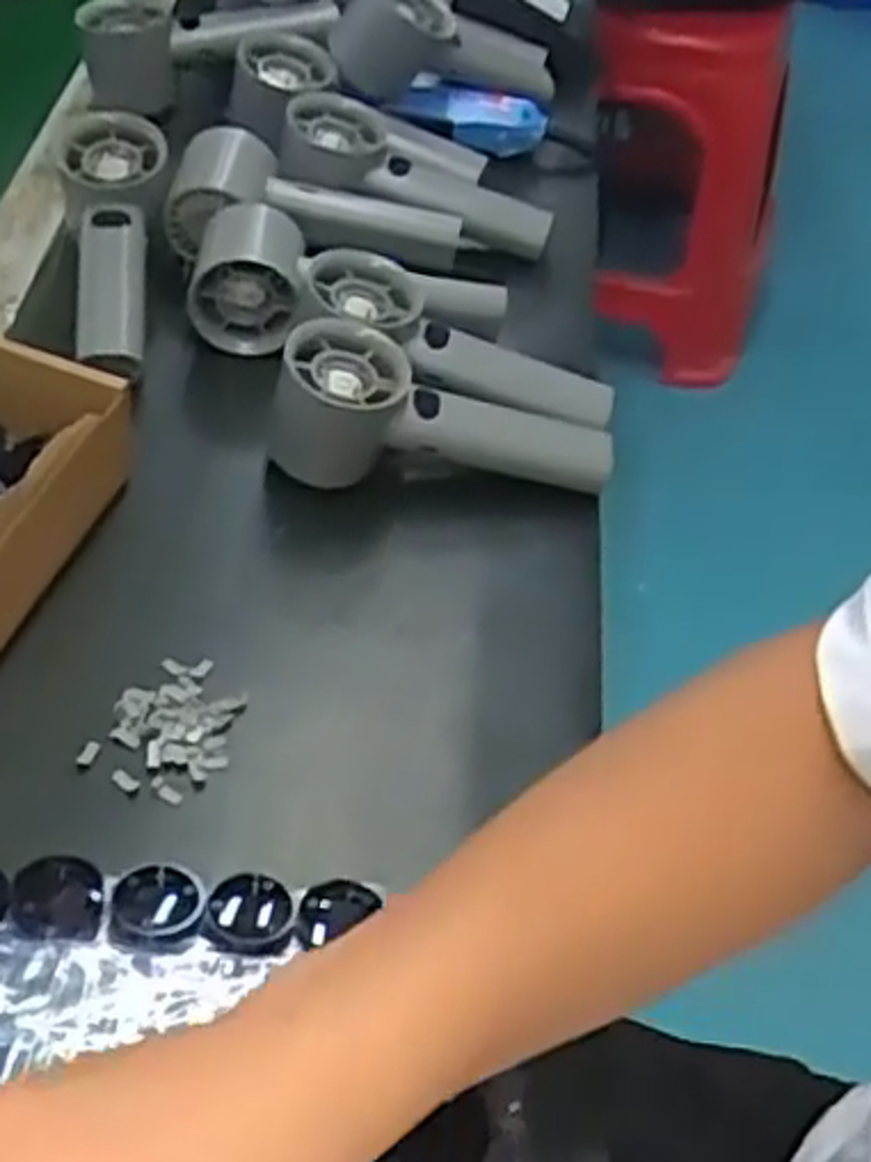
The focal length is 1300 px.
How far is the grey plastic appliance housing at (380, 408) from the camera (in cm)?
60.4
